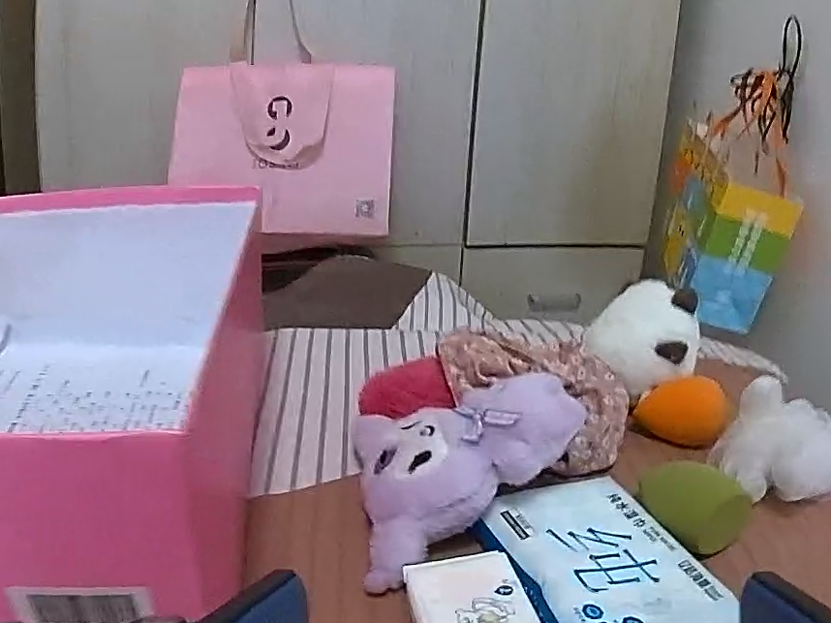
To get the green egg-shaped sponge more centred, should the arm rotate the camera a bit left?
No.
If this photo were placed immediately to the right of another photo, would the pink box located at (x=16, y=482) be closer to the join than to this photo's outer edge?
Yes.
